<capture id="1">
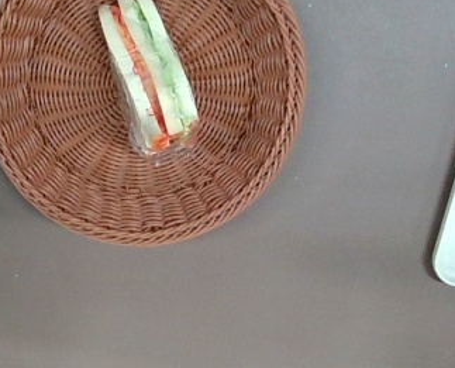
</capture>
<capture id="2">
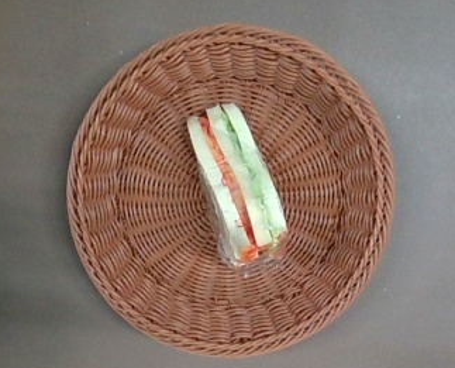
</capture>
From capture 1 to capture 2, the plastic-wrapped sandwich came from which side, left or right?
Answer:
left
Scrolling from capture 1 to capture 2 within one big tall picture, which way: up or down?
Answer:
up
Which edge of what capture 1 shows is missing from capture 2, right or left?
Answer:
right
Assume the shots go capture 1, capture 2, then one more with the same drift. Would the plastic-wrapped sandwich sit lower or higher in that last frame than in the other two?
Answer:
lower
